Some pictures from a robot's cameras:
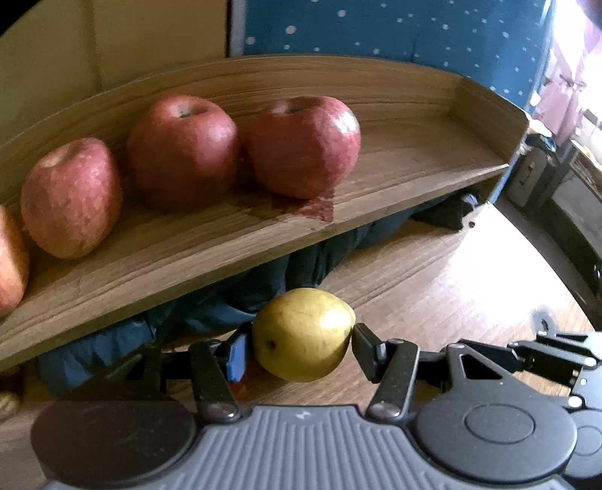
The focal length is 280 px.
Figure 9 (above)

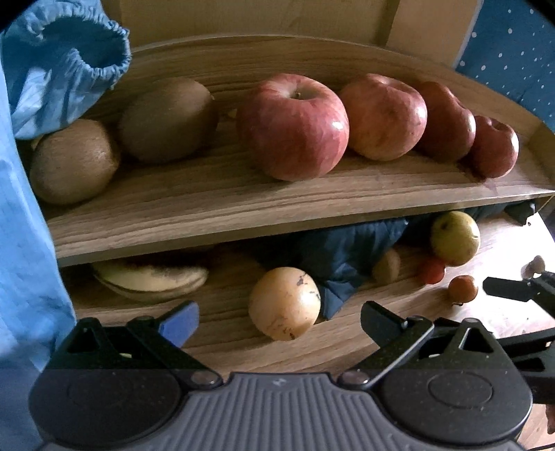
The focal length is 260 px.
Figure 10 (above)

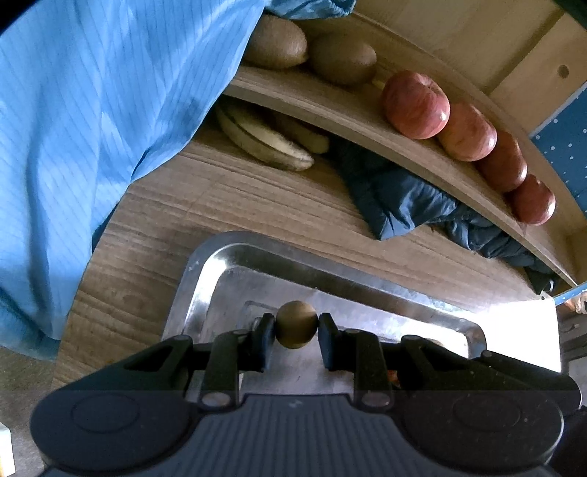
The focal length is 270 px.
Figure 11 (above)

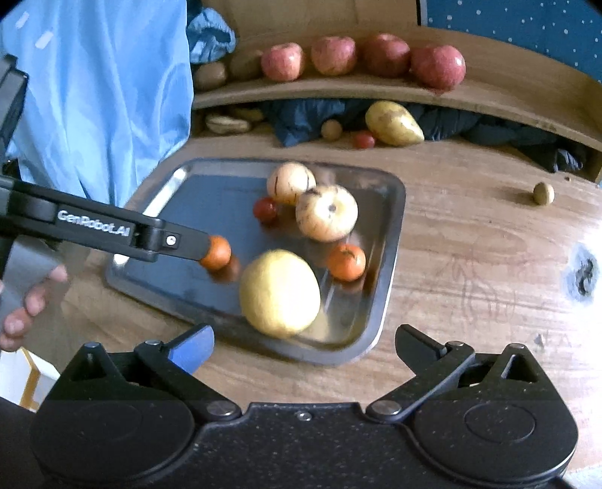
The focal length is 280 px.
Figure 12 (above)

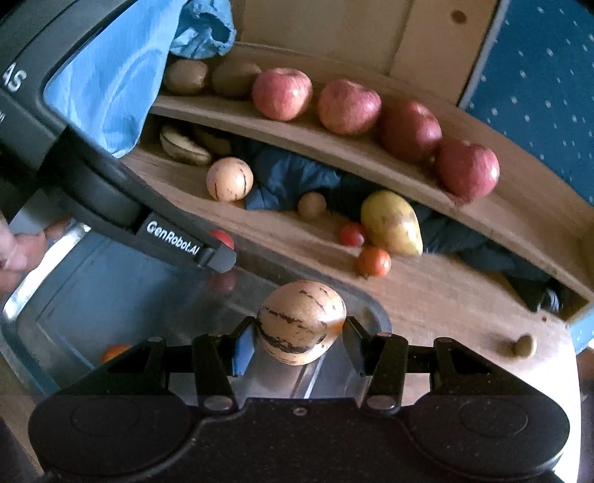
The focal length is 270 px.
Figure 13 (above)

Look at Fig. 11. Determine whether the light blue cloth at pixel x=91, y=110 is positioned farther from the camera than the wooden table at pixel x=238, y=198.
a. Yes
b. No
b. No
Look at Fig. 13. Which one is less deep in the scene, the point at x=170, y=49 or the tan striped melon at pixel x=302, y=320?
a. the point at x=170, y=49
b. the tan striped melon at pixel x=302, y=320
b. the tan striped melon at pixel x=302, y=320
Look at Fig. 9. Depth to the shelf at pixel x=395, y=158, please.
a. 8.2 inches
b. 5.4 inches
a. 8.2 inches
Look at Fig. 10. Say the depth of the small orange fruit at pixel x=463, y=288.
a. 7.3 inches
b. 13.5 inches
a. 7.3 inches
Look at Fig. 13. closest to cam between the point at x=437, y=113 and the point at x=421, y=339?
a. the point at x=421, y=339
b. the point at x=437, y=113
a. the point at x=421, y=339
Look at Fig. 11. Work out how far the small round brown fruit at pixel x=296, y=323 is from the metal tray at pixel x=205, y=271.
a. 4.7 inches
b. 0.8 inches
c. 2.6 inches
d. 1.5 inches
c. 2.6 inches
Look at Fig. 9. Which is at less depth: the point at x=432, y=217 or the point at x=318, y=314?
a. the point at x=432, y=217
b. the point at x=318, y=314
b. the point at x=318, y=314
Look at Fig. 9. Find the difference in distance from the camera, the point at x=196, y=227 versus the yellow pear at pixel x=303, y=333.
0.9 inches.
